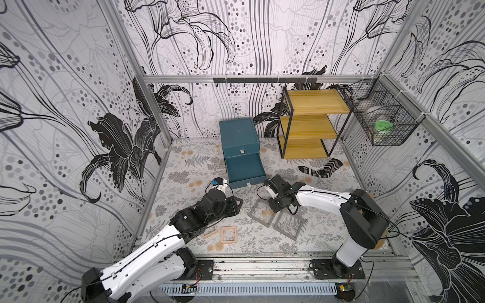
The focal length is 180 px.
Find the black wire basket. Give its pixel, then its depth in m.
(384, 115), 0.910 m
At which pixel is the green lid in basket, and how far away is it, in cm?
(380, 125), 80.9 cm
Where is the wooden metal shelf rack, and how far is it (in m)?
(311, 123), 1.084 m
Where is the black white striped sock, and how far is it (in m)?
(333, 163), 1.073 m
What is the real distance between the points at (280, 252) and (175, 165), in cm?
74.2
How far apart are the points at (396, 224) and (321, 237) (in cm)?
34.9
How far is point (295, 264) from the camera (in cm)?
76.7
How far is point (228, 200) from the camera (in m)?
0.655
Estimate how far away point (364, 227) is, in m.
0.458
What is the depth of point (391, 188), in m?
0.879
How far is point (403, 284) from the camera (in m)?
0.723
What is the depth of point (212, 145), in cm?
120.7
